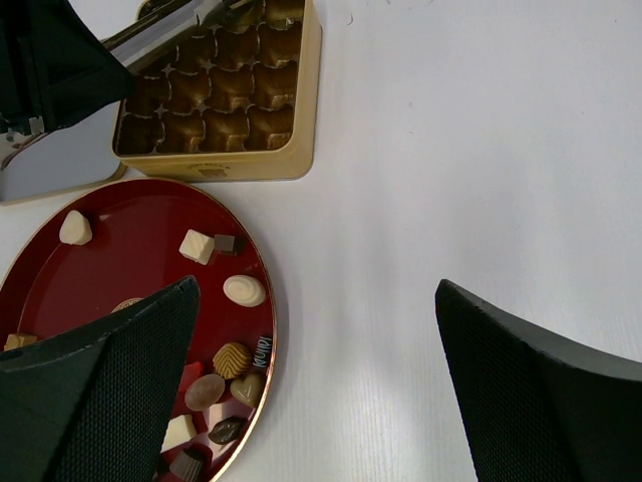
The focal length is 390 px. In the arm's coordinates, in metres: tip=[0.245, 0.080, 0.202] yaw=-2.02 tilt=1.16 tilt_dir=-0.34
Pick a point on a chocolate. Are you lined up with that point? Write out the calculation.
Chocolate: at (226, 431)
Where the gripper would land if it went straight down: (375, 322)
Error right in the picture ≈ -0.123 m
Error up in the picture ≈ -0.086 m
Picture right, in the arm's axes = (cos(yaw), sin(yaw)) = (cos(-2.02), sin(-2.02)) = (-0.434, -0.901)
Picture up, in the arm's axes = (-sin(yaw), cos(yaw)) = (0.901, -0.434)
Move = error right × picture right + error up × picture up = -0.123 × (-0.434, -0.901) + (-0.086) × (0.901, -0.434) = (-0.024, 0.148) m
Goal = tip + move = (0.245, 0.080) + (-0.024, 0.148) = (0.221, 0.228) m
Length of the move = √((-0.024)² + 0.148²) = 0.150 m
Lined up (within 0.02 m)? 0.150 ≥ 0.02, so no
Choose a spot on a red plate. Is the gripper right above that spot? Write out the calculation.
Red plate: at (58, 286)
Where the gripper would land if it went straight down: (375, 322)
Error right in the picture ≈ -0.325 m
Error up in the picture ≈ 0.040 m
Picture right, in the arm's axes = (cos(yaw), sin(yaw)) = (cos(-2.02), sin(-2.02)) = (-0.434, -0.901)
Picture up, in the arm's axes = (-sin(yaw), cos(yaw)) = (0.901, -0.434)
Move = error right × picture right + error up × picture up = -0.325 × (-0.434, -0.901) + 0.040 × (0.901, -0.434) = (0.177, 0.275) m
Goal = tip + move = (0.245, 0.080) + (0.177, 0.275) = (0.422, 0.355) m
Length of the move = √(0.177² + 0.275²) = 0.327 m
Lined up (within 0.02 m)? 0.327 ≥ 0.02, so no
